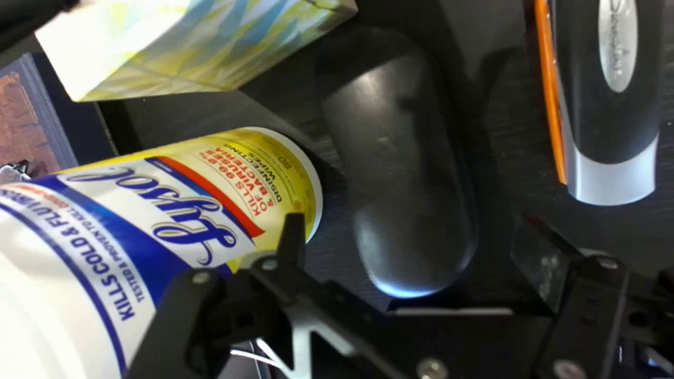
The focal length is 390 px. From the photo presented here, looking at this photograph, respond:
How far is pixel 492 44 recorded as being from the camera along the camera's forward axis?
225mm

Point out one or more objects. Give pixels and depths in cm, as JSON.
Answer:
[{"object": "stapler", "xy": [605, 121], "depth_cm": 16.0}, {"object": "Lysol canister", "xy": [173, 205], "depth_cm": 16.9}]

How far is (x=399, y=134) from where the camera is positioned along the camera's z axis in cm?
21.3

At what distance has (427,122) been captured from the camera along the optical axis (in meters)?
0.210

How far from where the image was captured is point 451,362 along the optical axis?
0.074 m

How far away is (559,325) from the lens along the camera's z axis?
8.2 centimetres

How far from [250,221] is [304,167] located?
7.9 cm

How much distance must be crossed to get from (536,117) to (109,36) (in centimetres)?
22.3

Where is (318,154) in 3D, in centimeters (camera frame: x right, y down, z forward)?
(-1.5, -2.7, 28.4)

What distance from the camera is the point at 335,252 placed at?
30.5cm

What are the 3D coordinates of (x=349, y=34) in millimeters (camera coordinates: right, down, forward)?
(6, -87, 214)

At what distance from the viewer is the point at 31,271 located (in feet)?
0.386

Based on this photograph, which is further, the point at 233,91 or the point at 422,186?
the point at 233,91

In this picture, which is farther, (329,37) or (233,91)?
(233,91)

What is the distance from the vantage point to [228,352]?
0.113 meters

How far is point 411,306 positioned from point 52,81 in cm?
32.9

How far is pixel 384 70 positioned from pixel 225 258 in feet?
0.413
